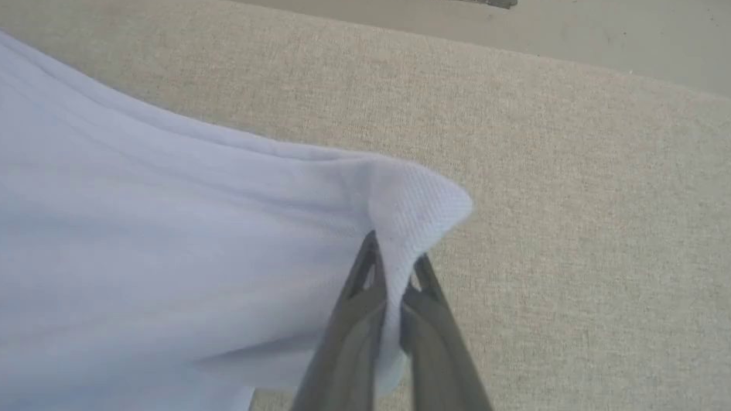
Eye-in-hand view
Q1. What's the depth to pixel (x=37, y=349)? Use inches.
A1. Around 6.4 in.

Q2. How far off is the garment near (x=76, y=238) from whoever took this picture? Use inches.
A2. Close to 7.1 in.

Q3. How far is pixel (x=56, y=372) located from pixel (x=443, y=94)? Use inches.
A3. Just about 9.3 in.

